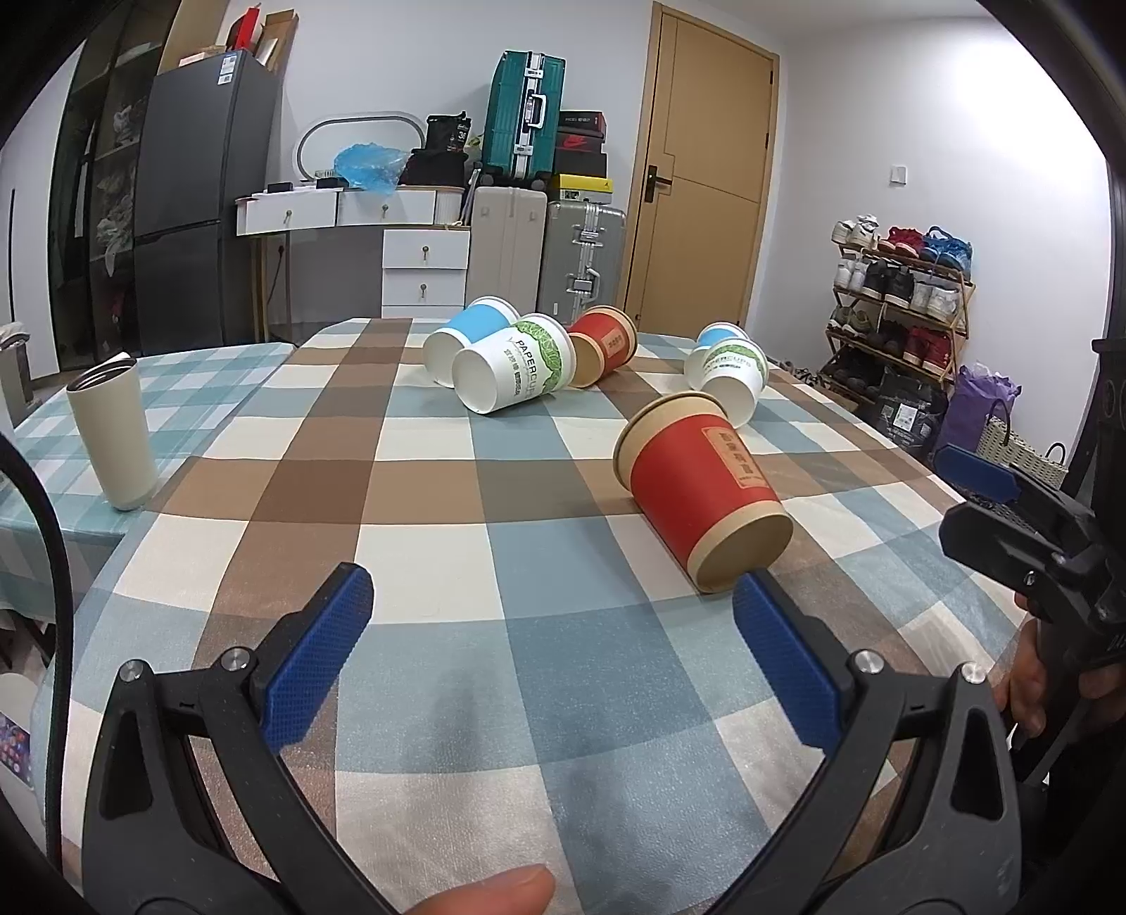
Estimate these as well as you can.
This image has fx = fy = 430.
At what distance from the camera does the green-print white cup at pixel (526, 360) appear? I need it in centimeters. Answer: 34.2 cm
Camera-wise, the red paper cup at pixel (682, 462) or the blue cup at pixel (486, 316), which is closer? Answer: The red paper cup
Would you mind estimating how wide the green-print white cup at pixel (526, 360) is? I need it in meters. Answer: 0.062 m
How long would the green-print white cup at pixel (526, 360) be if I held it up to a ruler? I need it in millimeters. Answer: 105 mm
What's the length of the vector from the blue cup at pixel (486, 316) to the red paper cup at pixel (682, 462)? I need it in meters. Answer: 0.269 m
